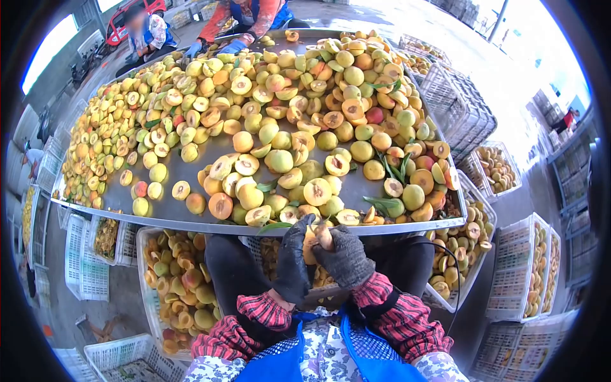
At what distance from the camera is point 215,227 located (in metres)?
0.42

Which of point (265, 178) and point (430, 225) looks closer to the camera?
point (430, 225)

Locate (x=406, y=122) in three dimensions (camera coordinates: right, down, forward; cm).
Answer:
(31.2, -20.2, 52.4)

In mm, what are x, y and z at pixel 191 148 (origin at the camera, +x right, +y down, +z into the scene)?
(-352, -123, 528)

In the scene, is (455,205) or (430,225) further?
(455,205)

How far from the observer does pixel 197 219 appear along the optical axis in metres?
0.47

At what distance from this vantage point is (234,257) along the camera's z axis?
38.2 cm

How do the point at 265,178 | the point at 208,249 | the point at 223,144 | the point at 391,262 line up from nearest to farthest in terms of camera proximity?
1. the point at 208,249
2. the point at 391,262
3. the point at 265,178
4. the point at 223,144

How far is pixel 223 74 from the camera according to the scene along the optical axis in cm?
54.3

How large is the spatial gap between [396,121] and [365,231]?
37.1cm

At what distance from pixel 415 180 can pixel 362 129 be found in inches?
8.32

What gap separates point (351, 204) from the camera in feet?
1.62

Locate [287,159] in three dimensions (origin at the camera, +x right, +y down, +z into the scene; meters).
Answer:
(-0.043, -0.069, 0.483)

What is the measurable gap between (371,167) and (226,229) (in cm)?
39.7

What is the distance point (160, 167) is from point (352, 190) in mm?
599

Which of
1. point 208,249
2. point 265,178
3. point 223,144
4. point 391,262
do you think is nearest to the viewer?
point 208,249

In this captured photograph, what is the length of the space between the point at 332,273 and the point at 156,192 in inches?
21.77

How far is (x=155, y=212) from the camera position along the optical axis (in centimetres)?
47.7

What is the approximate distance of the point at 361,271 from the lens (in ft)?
0.92

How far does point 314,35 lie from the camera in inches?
40.59

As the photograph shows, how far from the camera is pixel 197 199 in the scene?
0.47 metres

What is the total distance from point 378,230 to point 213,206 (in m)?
0.40

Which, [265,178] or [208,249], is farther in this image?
[265,178]
